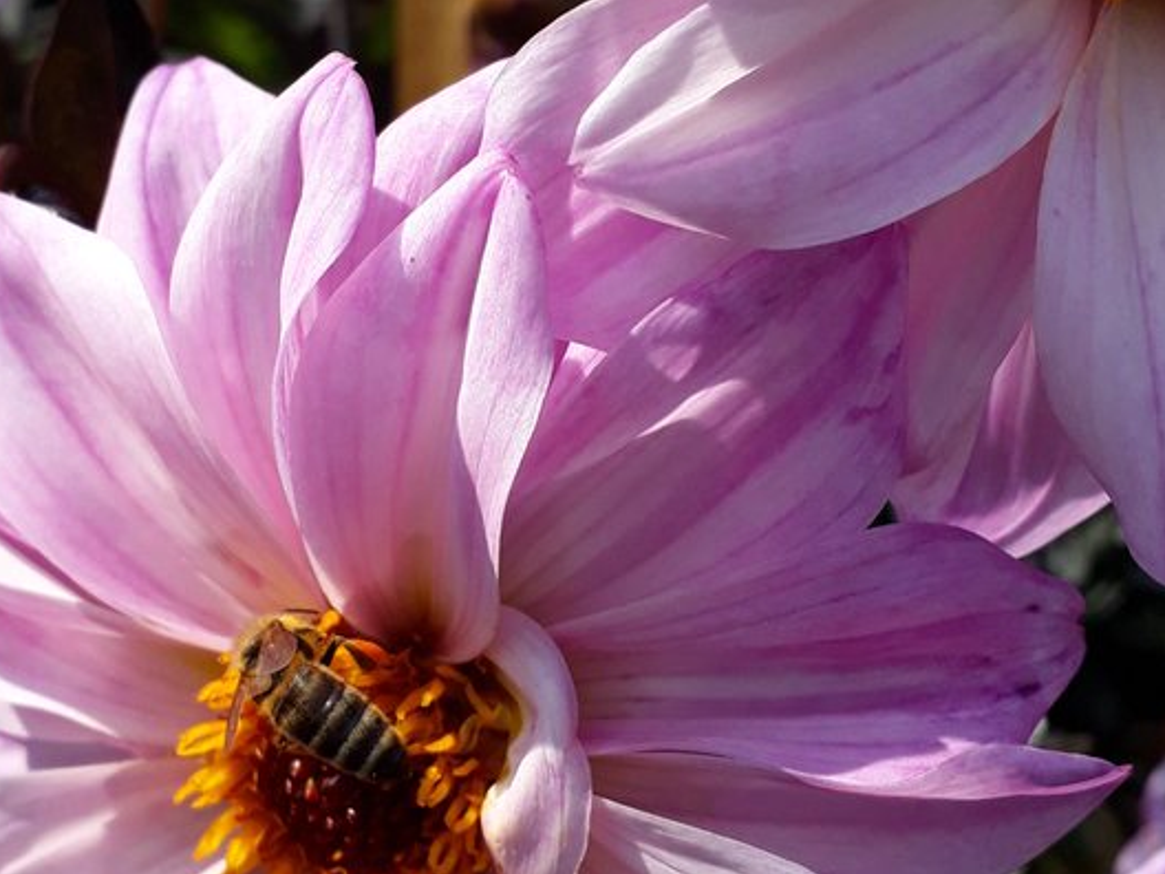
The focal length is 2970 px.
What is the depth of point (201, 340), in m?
0.182
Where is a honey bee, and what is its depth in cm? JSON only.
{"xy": [312, 698], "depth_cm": 18.5}
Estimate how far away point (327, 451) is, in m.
0.178
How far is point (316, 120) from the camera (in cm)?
17.3
